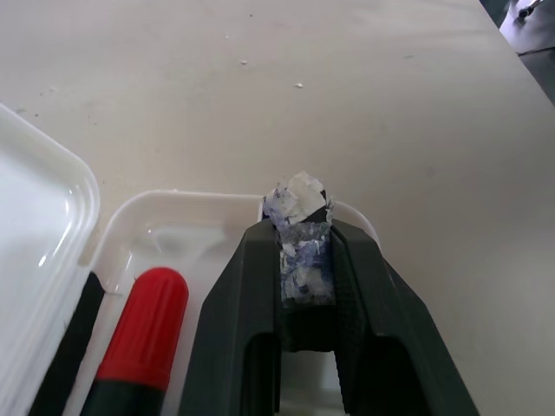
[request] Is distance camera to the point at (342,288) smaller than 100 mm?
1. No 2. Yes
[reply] 2
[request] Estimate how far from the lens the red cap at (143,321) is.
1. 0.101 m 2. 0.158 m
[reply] 1
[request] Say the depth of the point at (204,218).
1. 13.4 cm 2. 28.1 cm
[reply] 1
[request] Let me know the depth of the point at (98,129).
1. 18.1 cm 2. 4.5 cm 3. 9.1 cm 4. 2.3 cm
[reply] 1
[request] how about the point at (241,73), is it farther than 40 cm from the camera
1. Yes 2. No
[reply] 2
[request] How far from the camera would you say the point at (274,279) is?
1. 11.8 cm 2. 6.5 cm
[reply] 2
